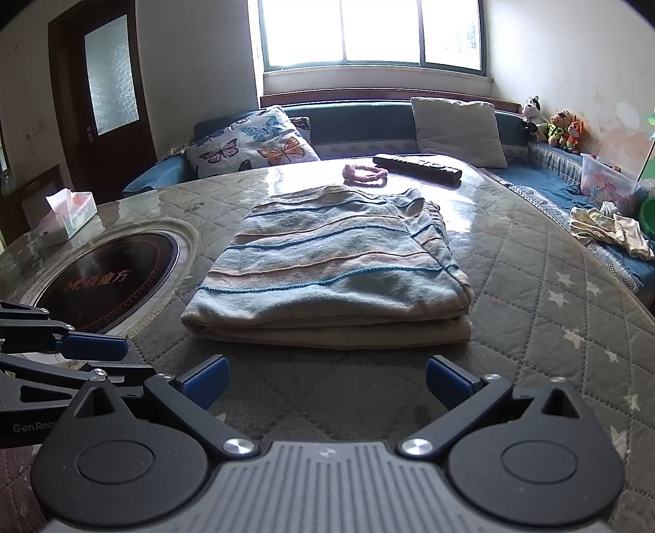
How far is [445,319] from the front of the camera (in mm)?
179

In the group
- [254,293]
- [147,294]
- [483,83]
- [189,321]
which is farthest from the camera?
[483,83]

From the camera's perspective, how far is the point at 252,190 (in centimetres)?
46.2

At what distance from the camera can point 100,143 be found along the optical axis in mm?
1754

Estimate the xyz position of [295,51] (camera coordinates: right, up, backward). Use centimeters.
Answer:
(-27.3, 196.6, -202.1)

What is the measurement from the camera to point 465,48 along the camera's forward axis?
199.8 centimetres

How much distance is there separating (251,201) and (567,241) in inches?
17.00

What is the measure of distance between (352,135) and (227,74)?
0.922 metres

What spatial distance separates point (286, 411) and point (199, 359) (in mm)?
77

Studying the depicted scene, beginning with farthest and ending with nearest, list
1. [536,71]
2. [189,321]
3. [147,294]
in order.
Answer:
[536,71], [147,294], [189,321]

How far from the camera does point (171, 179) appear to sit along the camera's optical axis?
1.287 metres

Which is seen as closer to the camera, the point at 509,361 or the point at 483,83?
the point at 509,361

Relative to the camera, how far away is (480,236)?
0.300 m

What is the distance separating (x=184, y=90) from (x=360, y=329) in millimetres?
2100

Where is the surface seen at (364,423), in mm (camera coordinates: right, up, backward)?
(20, -75, -150)

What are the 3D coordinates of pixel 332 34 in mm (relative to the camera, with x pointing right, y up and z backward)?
(37, 2122, -1950)

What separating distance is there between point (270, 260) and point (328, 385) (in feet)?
0.394

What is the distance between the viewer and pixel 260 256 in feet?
0.853

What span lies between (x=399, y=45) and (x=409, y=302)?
286.1cm

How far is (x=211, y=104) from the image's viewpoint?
63.98 inches

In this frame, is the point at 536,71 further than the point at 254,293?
Yes

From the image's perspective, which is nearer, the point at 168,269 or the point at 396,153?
the point at 168,269

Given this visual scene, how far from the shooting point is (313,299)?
188 mm
